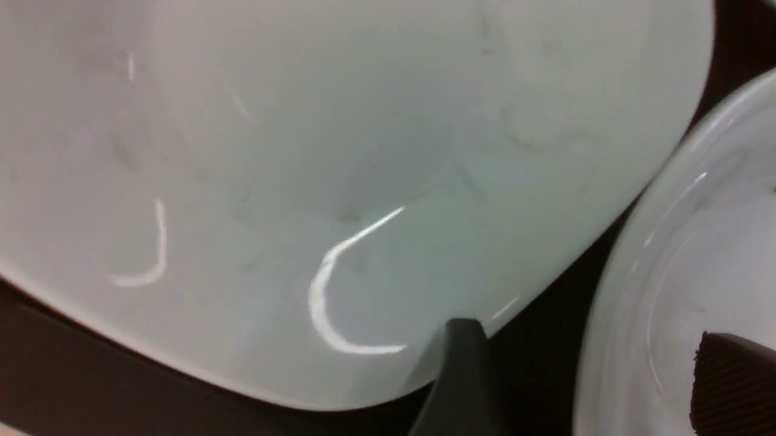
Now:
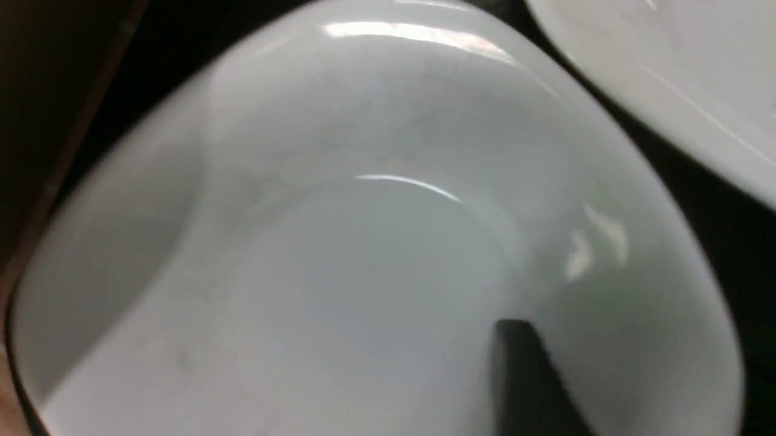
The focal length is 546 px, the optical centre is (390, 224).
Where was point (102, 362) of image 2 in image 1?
out of view
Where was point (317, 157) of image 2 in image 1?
out of view
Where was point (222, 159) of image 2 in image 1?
out of view
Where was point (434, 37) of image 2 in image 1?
out of view
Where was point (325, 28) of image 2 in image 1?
out of view
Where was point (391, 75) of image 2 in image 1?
out of view
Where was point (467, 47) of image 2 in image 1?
out of view
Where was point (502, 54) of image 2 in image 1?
out of view
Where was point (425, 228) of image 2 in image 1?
out of view
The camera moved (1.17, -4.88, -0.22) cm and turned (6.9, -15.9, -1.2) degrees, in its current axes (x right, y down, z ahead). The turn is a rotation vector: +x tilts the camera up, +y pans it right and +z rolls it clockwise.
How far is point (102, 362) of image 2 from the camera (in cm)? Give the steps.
Same point in image 1: out of view, so can't triangulate
Depth by eye ~ 12.6 cm
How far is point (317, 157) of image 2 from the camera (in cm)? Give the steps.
Same point in image 1: out of view, so can't triangulate
Depth by eye ~ 12.9 cm
